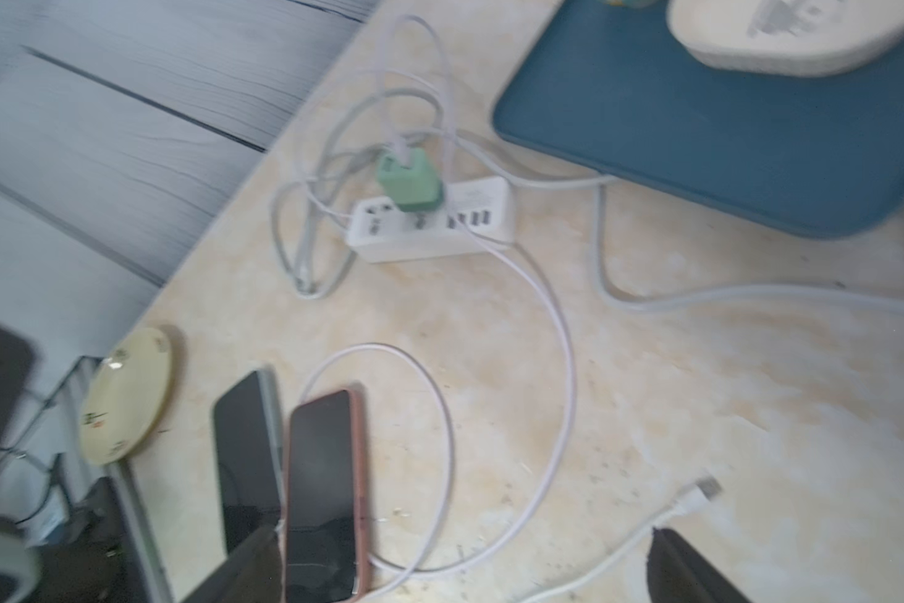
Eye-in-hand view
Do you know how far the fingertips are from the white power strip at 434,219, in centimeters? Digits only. 28.2
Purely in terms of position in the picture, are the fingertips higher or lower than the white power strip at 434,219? lower
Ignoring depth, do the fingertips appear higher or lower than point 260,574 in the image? higher
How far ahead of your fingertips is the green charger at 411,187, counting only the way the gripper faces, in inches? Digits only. 10.6
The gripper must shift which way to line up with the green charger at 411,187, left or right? left
